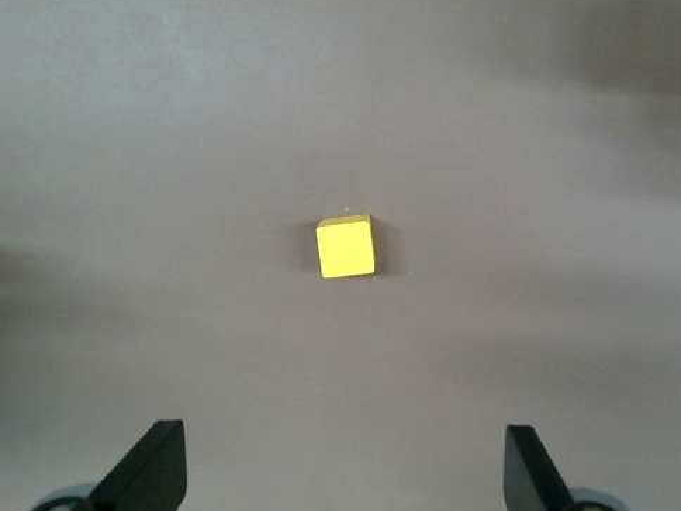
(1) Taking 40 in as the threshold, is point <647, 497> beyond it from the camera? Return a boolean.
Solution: False
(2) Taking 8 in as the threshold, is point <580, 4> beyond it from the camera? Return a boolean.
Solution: True
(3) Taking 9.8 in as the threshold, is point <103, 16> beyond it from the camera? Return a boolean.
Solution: True
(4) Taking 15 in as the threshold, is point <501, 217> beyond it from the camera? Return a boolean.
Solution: True
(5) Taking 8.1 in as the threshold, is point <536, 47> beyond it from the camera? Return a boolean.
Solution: True
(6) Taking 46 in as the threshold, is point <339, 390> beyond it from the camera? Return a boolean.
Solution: False
